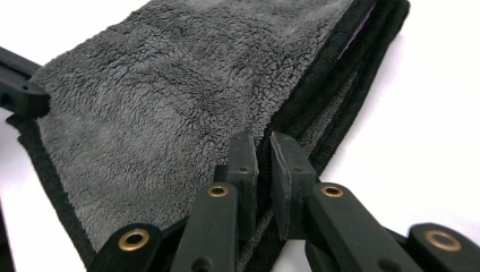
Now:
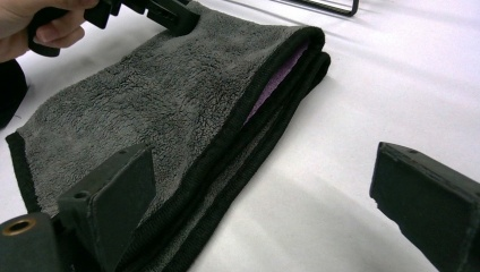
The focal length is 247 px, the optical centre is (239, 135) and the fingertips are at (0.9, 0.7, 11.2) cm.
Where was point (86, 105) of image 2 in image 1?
[98, 79]
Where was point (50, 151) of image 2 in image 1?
[71, 137]
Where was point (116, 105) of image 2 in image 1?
[140, 78]
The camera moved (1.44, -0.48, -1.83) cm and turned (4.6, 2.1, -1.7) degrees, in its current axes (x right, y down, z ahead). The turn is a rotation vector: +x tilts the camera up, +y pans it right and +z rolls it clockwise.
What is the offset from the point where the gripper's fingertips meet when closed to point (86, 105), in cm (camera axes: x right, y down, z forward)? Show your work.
Same point in image 1: (98, 79)
Lens distortion: small
Without the rotation = (98, 79) rotated by (-4.6, -2.1, 1.7) degrees = (90, 94)
Shift in y = 94 − 105 = -11 px
Pixels from centre = 94 − 135 = -41 px
Depth = (focal length × move down − pixels from centre × move ahead) / shift = (247 × (-0.48) − (-41) × (-1.83)) / (-11) = (-118.56 − 75.03) / (-11) = -193.59 / (-11) = 17.6 cm
Right of the camera = (x − centre x) × depth / focal length = (86 − 239) × 17.6 / 247 = -10.9 cm
Down from the camera = (y − centre y) × depth / focal length = (105 − 135) × 17.6 / 247 = -2.1 cm
From the fingertips = (right, down, depth) − fingertips = (-10.9, -2.1, 17.6) − (0.9, 0.7, 11.2) = (-11.8, -2.8, 6.4) cm
Is that point where the fingertips would close? no
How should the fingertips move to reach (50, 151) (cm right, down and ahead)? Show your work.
Same point in image 1: (71, 137)
Lens distortion: small
Without the rotation = (71, 137) rotated by (-4.6, -2.1, 1.7) degrees = (57, 152)
Shift in x = 57 − 50 = 7 px, too small to triangulate
Depth ≈ 17.1 cm
Right of the camera ≈ -13.3 cm
Down from the camera ≈ 1.1 cm
From the fingertips = (right, down, depth) − fingertips = (-13.3, 1.1, 17.1) − (0.9, 0.7, 11.2) = (-14.2, 0.4, 5.9) cm
Is that point where the fingertips would close? no
